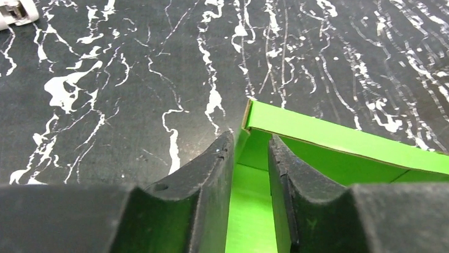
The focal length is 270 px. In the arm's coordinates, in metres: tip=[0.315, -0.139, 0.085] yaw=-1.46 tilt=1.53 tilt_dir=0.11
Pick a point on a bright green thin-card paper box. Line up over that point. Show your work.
Bright green thin-card paper box: at (359, 158)
Spot straight below the gripper: (249, 139)
Offset right in the picture: about 0.063 m
Offset up in the picture: about -0.006 m
Picture right, in the arm's axes = (cos(yaw), sin(yaw)) = (cos(-1.46), sin(-1.46)) = (0.111, -0.994)
Picture up, in the arm's axes = (-sin(yaw), cos(yaw)) = (0.994, 0.111)
Move = offset right * picture right + offset up * picture up = 0.063 * (0.111, -0.994) + (-0.006) * (0.994, 0.111) = (0.001, -0.063) m
Target = tip + move = (0.315, -0.139) + (0.001, -0.063) = (0.316, -0.202) m
Length of the move = sqrt(0.001^2 + (-0.063)^2) = 0.063 m
Lined up before the move (within 0.02 m)? 0.063 >= 0.02, so no
